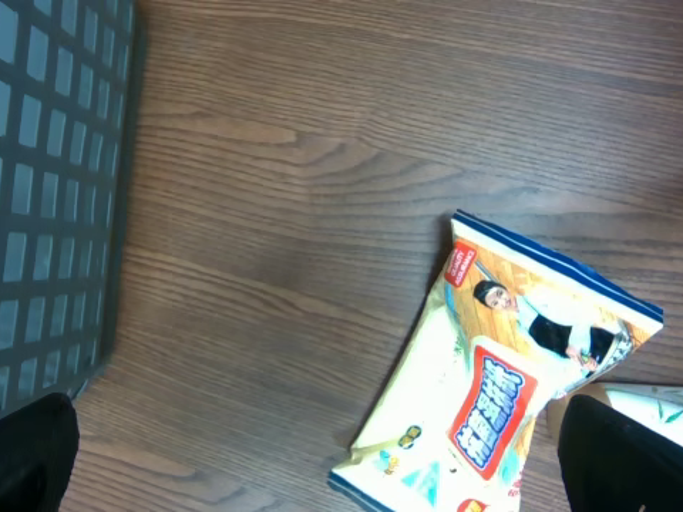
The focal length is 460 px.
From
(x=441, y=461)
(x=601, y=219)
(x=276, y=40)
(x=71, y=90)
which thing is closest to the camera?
(x=71, y=90)

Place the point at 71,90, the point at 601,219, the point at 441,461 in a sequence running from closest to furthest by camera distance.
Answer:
the point at 71,90, the point at 441,461, the point at 601,219

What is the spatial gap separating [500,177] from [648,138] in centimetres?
10.5

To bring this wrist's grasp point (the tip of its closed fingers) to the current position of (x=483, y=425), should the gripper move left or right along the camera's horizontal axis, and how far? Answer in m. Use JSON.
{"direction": "right", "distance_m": 0.100}

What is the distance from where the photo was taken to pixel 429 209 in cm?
35.6

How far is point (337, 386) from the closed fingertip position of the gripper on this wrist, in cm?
27.1

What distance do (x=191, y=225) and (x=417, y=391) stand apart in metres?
0.219

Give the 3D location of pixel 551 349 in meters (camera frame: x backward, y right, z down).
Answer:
(-0.285, 0.125, 0.056)

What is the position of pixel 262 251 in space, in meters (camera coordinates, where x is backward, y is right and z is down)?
(-0.365, -0.063, -0.004)

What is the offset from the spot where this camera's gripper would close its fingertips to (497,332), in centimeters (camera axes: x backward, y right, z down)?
(-20.1, 10.4, 1.4)

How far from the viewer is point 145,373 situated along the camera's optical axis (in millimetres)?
371

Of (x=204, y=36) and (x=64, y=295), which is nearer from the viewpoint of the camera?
(x=64, y=295)

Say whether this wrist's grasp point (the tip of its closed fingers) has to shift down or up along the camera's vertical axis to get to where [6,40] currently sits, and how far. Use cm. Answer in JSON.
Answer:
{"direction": "up", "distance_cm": 13.9}

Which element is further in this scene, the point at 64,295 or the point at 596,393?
the point at 596,393

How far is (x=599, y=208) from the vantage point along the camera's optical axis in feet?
1.134

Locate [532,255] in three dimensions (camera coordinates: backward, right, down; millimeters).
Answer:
(-301, 121, 0)

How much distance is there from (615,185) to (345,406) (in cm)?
25.6

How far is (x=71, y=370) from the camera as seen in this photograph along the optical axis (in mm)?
301

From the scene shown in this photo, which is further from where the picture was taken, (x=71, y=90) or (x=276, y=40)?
(x=276, y=40)

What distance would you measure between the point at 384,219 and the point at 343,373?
0.401ft

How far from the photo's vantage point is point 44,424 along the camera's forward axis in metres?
0.077

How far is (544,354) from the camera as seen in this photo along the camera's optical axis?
0.286 metres

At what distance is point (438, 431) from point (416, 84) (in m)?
0.257

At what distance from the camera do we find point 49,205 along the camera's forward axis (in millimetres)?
256

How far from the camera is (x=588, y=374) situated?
28.1cm

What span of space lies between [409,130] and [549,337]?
179mm

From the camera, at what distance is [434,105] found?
1.174ft
